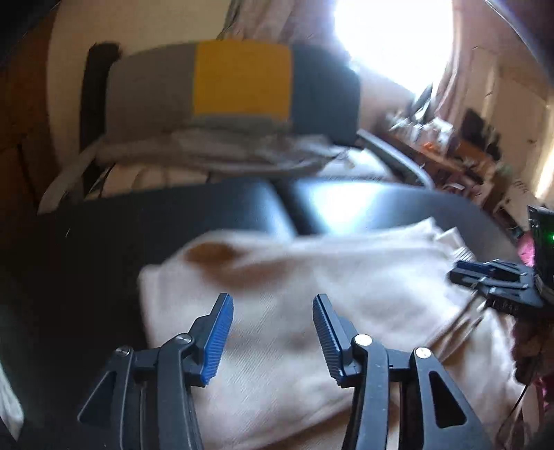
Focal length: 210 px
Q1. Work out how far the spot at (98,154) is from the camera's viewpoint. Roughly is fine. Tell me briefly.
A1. The spot at (98,154) sits 49 cm from the camera.

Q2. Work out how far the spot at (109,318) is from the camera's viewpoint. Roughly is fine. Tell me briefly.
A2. The spot at (109,318) sits 15 cm from the camera.

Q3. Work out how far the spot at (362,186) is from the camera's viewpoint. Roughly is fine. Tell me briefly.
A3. The spot at (362,186) sits 40 cm from the camera.

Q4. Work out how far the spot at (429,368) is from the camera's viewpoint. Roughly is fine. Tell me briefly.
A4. The spot at (429,368) sits 5 cm from the camera.

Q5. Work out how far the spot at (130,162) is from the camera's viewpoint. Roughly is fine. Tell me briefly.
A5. The spot at (130,162) sits 51 cm from the camera.

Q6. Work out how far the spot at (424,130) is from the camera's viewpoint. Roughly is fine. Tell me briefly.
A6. The spot at (424,130) sits 91 cm from the camera.

